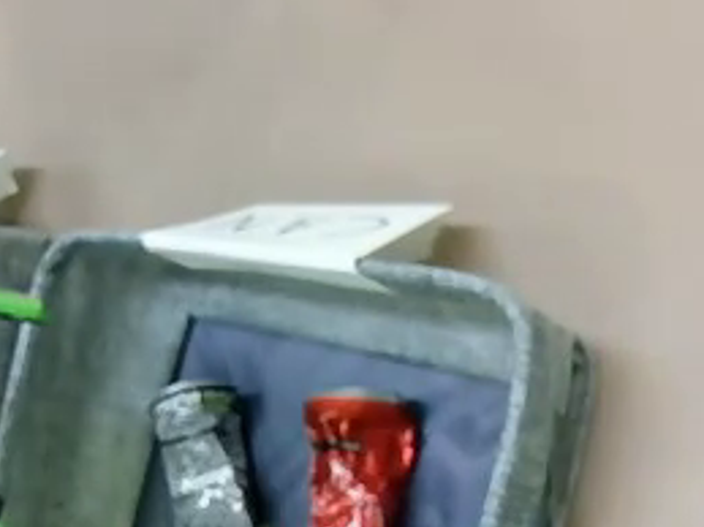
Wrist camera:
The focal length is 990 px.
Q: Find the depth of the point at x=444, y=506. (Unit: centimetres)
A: 48.6 cm
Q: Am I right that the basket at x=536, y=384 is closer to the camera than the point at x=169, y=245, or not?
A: yes
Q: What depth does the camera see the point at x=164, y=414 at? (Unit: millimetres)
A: 541 mm
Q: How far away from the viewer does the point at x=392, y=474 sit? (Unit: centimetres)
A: 49.0 cm
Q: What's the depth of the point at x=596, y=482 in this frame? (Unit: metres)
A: 0.457 m
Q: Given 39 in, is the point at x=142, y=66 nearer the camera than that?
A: yes
